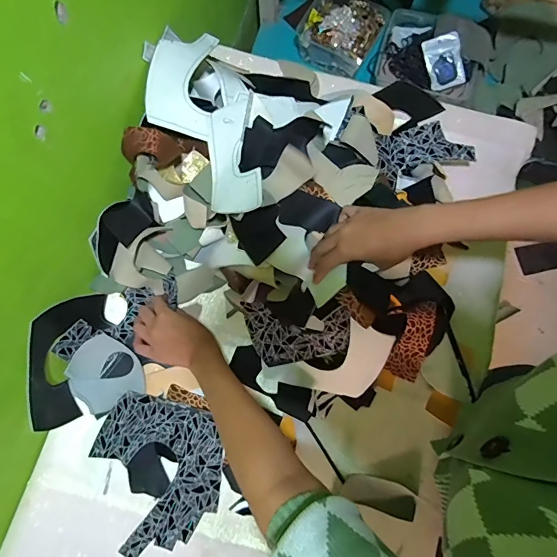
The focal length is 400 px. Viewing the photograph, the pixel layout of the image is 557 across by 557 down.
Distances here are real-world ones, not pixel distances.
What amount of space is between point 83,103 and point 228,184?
193mm

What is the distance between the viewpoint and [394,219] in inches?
17.25

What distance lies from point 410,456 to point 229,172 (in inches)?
18.75

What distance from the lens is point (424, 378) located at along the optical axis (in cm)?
60.0

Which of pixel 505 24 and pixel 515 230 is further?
pixel 505 24

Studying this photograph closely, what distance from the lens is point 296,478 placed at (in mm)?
363

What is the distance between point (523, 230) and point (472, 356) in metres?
0.272

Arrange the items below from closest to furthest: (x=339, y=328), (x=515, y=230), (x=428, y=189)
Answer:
(x=515, y=230), (x=339, y=328), (x=428, y=189)

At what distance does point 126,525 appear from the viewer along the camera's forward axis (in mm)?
548

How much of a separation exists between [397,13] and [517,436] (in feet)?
2.975

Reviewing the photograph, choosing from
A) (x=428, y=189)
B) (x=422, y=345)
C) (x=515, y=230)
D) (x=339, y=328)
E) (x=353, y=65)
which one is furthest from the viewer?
(x=353, y=65)

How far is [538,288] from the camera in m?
1.365

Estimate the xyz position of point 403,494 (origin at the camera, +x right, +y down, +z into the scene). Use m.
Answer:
(0.173, 0.299, 0.553)

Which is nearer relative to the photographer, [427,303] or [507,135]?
[427,303]

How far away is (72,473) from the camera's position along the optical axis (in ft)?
1.858

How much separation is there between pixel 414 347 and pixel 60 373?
51.6 centimetres

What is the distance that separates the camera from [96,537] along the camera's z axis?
1.788 feet

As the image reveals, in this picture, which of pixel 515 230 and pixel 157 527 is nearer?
pixel 515 230

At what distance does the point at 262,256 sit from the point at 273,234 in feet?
0.129

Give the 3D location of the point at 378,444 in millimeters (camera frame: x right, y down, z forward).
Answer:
(144, 241, 578)

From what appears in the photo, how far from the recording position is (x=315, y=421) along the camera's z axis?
23.07 inches

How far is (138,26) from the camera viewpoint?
0.531 meters

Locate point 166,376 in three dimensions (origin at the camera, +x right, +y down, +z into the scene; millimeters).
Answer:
(-168, 147, 599)
